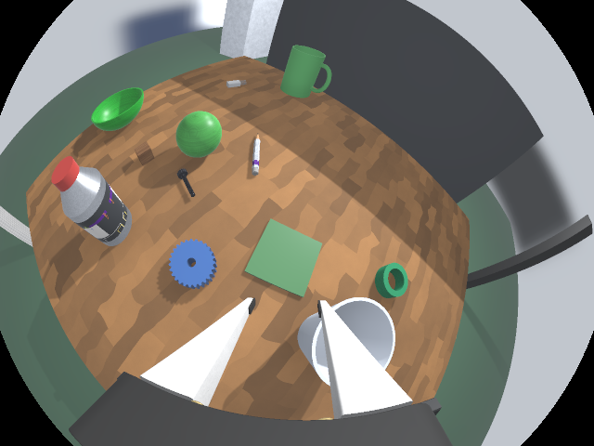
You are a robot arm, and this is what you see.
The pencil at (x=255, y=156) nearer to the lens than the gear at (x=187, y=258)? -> no
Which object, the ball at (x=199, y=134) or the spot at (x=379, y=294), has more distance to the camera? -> the spot at (x=379, y=294)
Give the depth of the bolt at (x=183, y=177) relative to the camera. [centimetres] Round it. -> ~22 cm
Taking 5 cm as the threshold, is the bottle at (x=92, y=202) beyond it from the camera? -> yes
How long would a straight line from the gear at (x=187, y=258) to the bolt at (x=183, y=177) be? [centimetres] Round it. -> ~11 cm
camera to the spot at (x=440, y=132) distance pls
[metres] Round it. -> ~0.43 m
